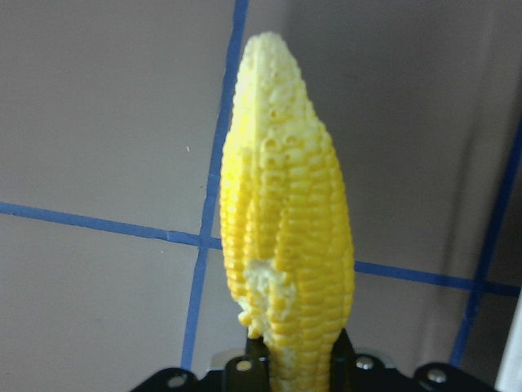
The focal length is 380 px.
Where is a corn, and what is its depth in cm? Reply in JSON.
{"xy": [287, 236], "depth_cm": 11.5}
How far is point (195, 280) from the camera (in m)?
0.341
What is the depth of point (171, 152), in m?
0.321
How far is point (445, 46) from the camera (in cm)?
29.7
